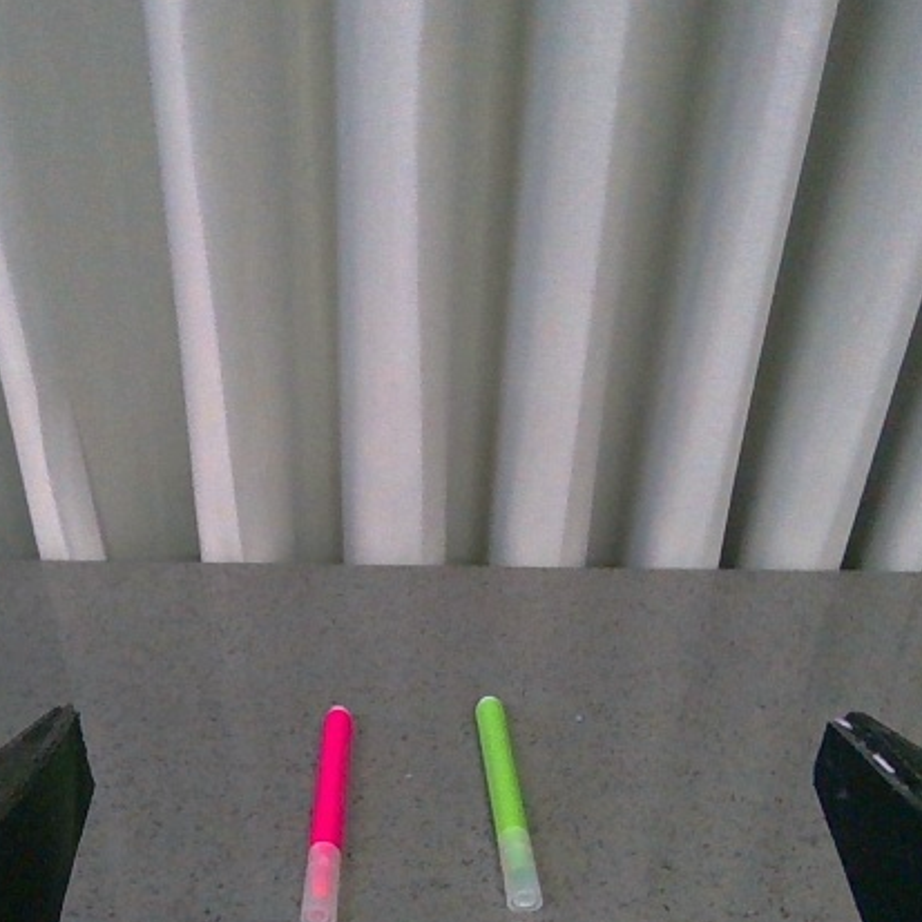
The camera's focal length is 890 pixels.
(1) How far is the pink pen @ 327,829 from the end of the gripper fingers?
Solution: 340 millimeters.
